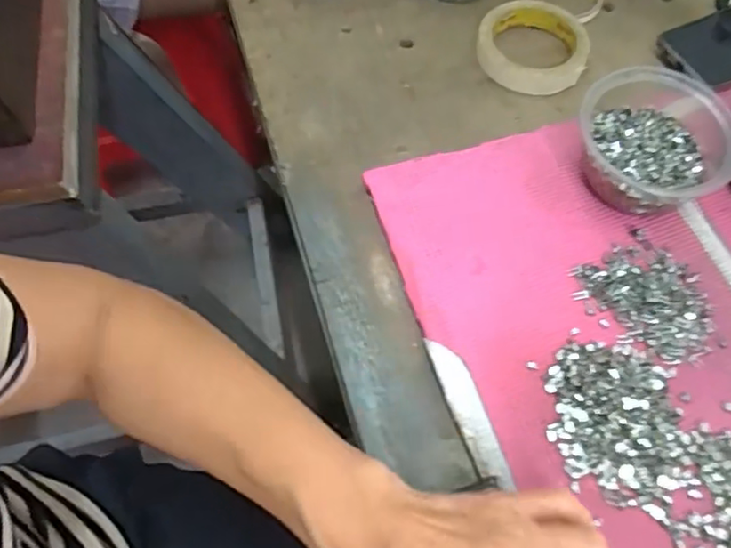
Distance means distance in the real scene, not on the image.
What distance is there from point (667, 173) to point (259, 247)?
766 millimetres

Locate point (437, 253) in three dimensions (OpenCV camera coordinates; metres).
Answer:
(0.053, -0.014, 0.431)

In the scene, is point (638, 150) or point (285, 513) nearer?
point (285, 513)

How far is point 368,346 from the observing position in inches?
16.36

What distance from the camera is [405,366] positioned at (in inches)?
16.02

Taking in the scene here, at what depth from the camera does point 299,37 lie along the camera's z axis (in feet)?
1.745

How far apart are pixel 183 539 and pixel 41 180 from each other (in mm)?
300

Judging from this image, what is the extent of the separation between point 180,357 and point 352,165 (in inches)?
7.91

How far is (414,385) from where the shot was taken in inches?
15.74

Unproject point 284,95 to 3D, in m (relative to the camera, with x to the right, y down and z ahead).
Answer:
(-0.066, -0.149, 0.511)

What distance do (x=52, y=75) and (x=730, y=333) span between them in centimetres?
59.3

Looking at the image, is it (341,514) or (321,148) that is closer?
(341,514)

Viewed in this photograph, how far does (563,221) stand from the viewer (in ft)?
1.447

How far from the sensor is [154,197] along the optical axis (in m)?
1.094

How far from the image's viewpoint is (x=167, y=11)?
944mm

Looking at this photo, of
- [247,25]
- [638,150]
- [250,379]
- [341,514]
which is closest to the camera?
[341,514]

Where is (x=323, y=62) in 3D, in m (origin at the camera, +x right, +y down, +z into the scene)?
(-0.035, -0.181, 0.518)

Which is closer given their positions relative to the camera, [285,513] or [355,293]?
[285,513]

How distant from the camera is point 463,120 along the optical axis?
493 millimetres

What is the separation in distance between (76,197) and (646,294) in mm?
462

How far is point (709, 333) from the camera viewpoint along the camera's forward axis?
39.2 cm

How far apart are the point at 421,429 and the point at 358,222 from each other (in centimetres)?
15.7

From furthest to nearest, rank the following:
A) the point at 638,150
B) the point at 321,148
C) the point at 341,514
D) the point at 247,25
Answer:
the point at 247,25 → the point at 321,148 → the point at 638,150 → the point at 341,514
